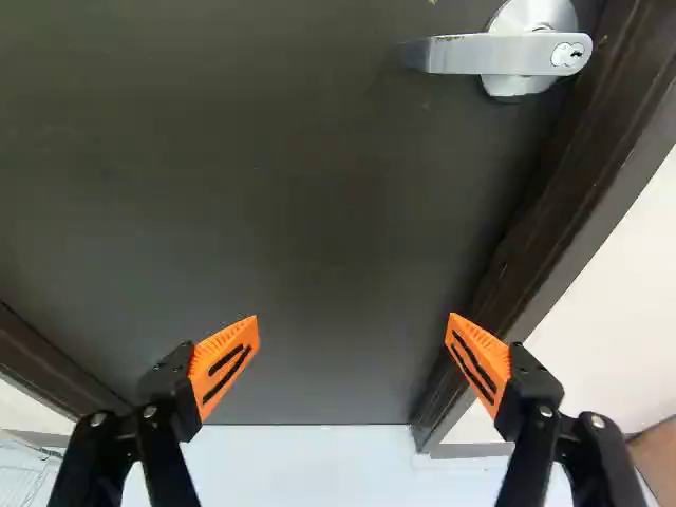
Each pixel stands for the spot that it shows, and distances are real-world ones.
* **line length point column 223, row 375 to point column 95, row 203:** 37.1cm
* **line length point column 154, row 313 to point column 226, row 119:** 43.2cm
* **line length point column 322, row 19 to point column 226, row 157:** 17.5cm
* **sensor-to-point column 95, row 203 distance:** 34.4cm
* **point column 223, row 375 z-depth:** 14.5cm
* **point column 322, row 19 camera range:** 22.5cm
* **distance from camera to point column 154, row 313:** 50.9cm
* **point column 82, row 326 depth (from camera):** 53.8cm
